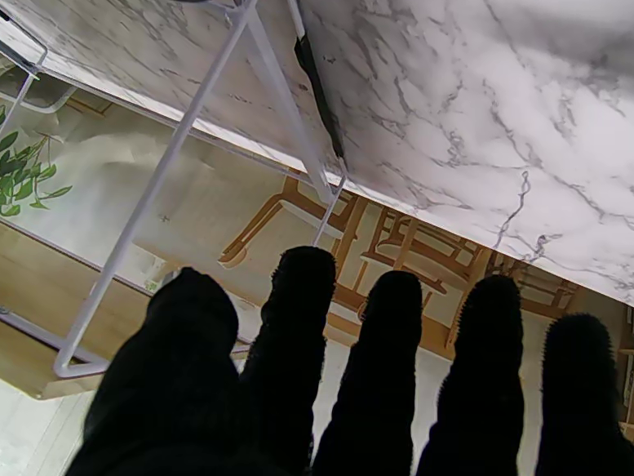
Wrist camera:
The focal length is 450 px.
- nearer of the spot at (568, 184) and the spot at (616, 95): The spot at (616, 95)
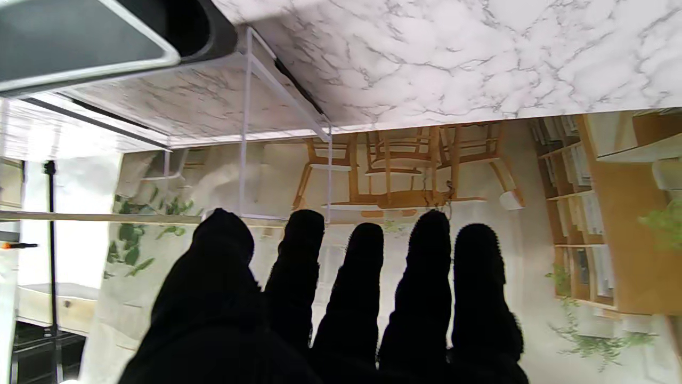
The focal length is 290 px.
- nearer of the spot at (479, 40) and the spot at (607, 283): The spot at (479, 40)
